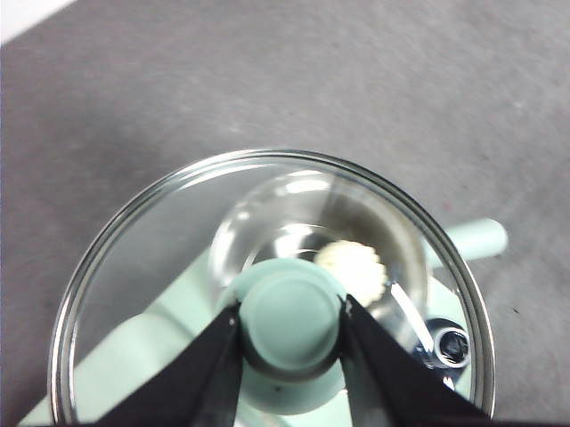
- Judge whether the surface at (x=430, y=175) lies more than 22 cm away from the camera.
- Yes
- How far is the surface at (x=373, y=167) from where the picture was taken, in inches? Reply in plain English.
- Along the camera's viewing axis, the surface at (x=373, y=167) is 18.9 in out.
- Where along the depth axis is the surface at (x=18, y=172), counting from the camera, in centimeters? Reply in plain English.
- The estimated depth of the surface at (x=18, y=172) from the camera is 42.9 cm.
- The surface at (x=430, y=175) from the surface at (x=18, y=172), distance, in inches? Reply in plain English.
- The distance of the surface at (x=430, y=175) from the surface at (x=18, y=172) is about 18.0 in.
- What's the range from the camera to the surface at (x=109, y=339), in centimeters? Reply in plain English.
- The surface at (x=109, y=339) lies at roughly 30.0 cm from the camera.
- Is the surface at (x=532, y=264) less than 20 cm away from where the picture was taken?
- No
